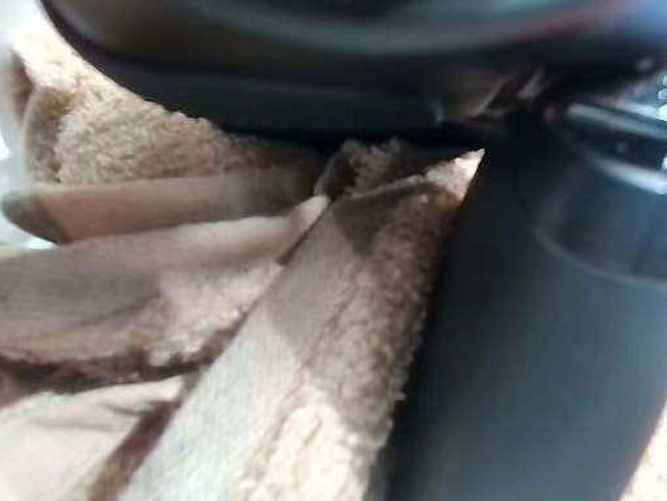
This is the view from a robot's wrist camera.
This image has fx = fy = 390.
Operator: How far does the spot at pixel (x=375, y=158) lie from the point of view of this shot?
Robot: 7.2 cm
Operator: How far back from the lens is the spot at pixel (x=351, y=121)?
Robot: 6.7 cm
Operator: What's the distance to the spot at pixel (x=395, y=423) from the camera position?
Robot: 6.9 cm
